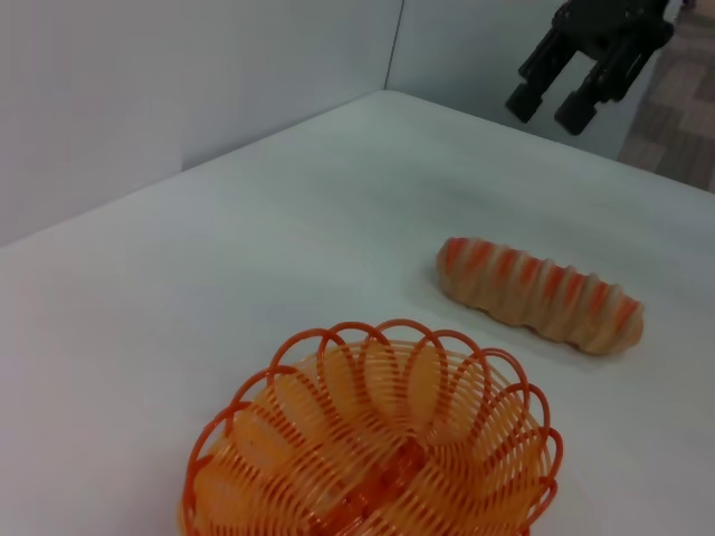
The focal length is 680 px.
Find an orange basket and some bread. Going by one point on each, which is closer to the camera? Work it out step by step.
Orange basket: at (375, 436), depth ≈ 32.9 cm
Bread: at (572, 307), depth ≈ 42.7 cm
Depths: 32.9 < 42.7
Closer to the camera: orange basket
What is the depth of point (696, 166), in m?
2.517
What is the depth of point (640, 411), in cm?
40.0
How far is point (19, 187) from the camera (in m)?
0.427
